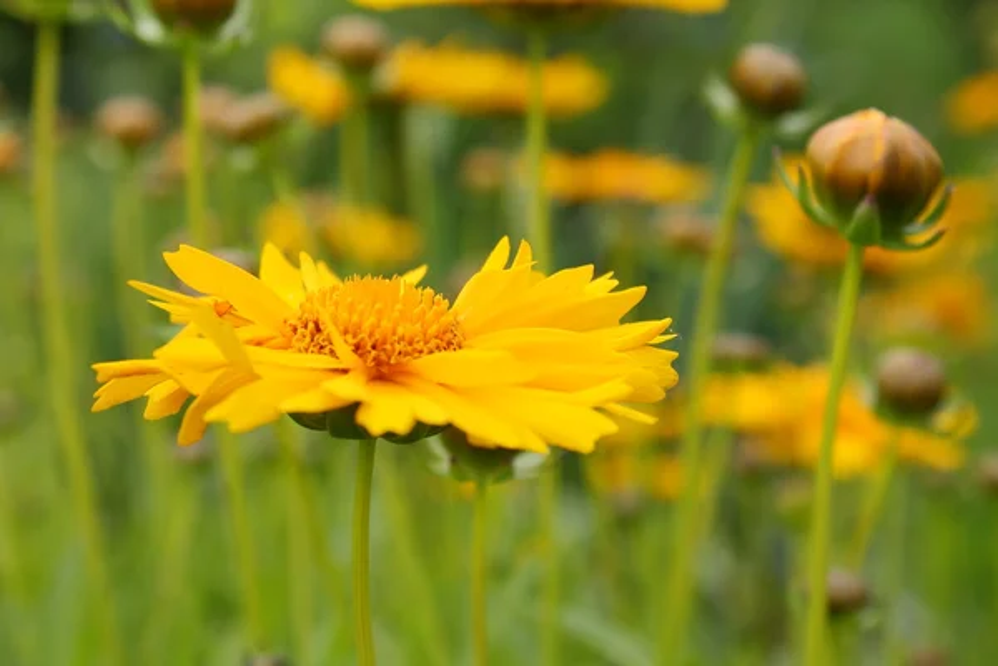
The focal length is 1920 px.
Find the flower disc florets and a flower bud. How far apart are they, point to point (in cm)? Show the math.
Flower disc florets: at (376, 322), depth ≈ 17.0 cm
Flower bud: at (874, 168), depth ≈ 18.5 cm
Difference in the image plane ≈ 4.9 cm
Depth difference = 18.5 - 17.0 = 1.5 cm
Total distance = √(difference in the image plane² + depth difference²) = √(4.9² + 1.5²) = 5.1 cm
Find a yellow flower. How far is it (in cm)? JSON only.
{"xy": [398, 353], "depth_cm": 16.9}
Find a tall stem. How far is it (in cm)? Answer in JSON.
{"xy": [694, 408], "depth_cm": 24.4}
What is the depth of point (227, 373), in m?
0.156
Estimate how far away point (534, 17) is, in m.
0.247
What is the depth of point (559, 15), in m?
0.248
